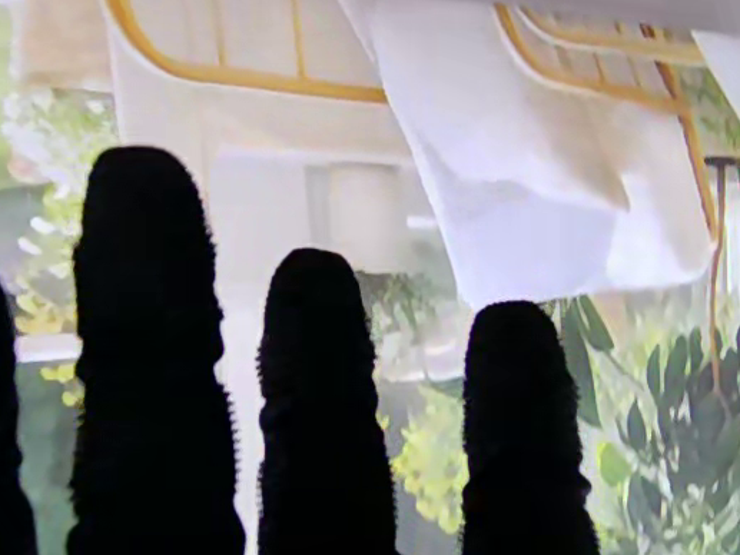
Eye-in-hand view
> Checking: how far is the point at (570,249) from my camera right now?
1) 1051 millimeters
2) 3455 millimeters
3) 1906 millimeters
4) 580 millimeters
4) 580 millimeters
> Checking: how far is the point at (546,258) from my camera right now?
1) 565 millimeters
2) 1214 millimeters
1) 565 millimeters
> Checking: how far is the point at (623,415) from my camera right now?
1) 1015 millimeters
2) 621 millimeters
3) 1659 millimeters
2) 621 millimeters
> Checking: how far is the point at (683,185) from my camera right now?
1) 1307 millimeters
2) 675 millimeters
2) 675 millimeters
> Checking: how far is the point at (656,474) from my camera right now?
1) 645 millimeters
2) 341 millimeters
1) 645 millimeters
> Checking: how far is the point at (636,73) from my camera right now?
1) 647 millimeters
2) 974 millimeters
1) 647 millimeters
